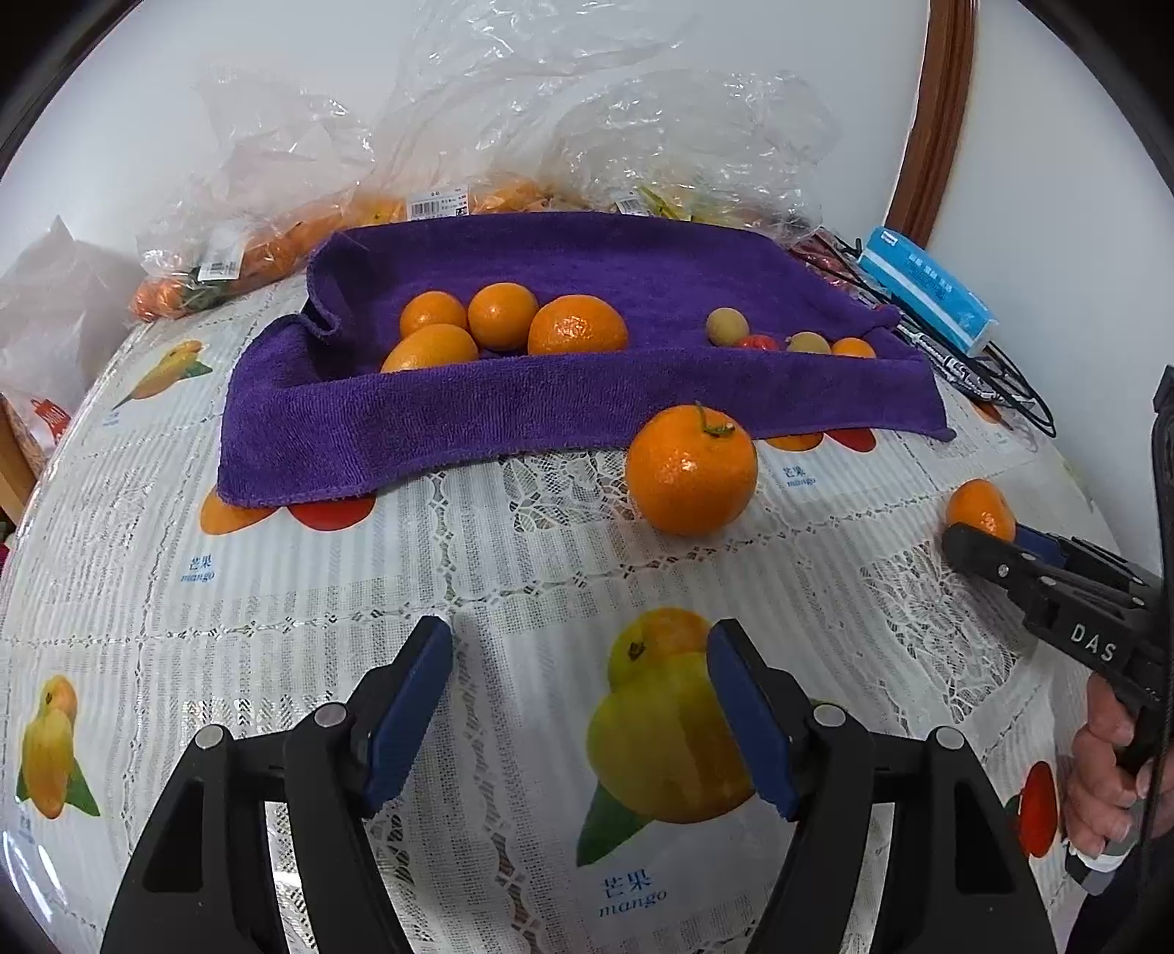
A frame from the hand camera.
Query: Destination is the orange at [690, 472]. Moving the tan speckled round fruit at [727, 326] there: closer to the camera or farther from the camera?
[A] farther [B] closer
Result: B
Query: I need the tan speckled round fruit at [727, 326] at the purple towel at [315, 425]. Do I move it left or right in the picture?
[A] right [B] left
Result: B
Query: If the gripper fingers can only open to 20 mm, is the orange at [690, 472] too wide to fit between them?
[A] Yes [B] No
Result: A
